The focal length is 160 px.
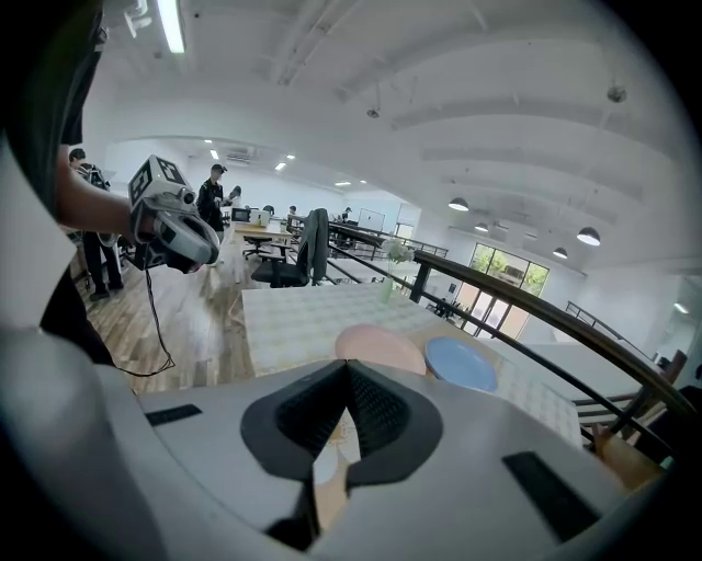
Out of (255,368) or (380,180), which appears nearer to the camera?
(255,368)

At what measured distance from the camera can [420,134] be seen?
2.706 metres

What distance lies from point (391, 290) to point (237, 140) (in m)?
4.151

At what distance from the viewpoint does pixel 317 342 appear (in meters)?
0.447

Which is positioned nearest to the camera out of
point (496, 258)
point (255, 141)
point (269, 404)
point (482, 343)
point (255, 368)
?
point (269, 404)

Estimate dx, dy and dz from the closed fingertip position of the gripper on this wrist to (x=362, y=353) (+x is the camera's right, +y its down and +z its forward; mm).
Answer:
(43, 154, 335)

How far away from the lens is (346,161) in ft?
11.517

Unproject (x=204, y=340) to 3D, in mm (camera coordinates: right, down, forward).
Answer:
(-1251, 523, 1111)

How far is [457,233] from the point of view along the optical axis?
5.558 meters

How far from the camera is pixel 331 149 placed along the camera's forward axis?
125.07 inches

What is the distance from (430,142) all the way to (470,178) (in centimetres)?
149.1

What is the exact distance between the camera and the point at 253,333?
0.413 metres

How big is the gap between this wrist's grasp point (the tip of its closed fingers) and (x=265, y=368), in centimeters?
31.9

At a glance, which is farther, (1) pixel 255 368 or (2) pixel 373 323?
(2) pixel 373 323

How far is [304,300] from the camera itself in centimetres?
64.7

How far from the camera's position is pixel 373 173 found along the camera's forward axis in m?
3.882

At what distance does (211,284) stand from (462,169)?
223.58 inches

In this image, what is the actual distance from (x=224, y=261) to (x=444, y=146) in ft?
16.971

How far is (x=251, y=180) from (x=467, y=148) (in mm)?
5646

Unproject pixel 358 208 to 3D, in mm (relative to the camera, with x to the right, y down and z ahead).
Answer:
(277, -2348, 5210)

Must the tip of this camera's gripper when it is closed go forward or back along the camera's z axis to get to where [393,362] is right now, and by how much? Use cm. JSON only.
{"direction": "forward", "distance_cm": 32.3}

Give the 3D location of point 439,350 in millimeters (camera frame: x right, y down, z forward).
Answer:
(298, 235, 489)

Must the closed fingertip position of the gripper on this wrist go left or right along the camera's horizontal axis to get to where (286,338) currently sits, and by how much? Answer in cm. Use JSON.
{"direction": "left", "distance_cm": 16.9}

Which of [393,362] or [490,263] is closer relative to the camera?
[393,362]

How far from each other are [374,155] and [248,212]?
3103 millimetres

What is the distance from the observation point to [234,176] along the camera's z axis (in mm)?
3866

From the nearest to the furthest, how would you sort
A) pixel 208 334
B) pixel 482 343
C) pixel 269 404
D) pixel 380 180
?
pixel 269 404 → pixel 482 343 → pixel 208 334 → pixel 380 180
